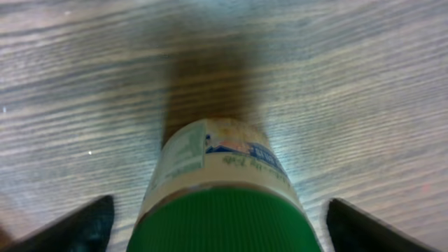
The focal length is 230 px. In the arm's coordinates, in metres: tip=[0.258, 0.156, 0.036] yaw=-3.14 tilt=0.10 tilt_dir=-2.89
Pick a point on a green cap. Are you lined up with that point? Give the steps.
Green cap: pixel (224, 220)
Spot straight below the gripper: (215, 155)
Gap right in the image ≈ -0.002 m
Gap up in the image ≈ 0.021 m, ignoring height (the point only appears below the landing spot because of the viewpoint)
Image right, in the arm's axes = (cos(yaw), sin(yaw)) = (cos(-3.14), sin(-3.14)) = (-1.000, -0.002)
Image up, in the arm's axes = (-sin(yaw), cos(yaw)) = (0.002, -1.000)
Move = gap right * image right + gap up * image up = -0.002 * (-1.000, -0.002) + 0.021 * (0.002, -1.000) = (0.002, -0.021) m
Target = tip + move = (0.258, 0.156) + (0.002, -0.021) = (0.260, 0.135) m
Distance to move = sqrt(0.002^2 + (-0.021)^2) = 0.021 m
Lined up (within 0.02 m)? 0.021 >= 0.02, so no
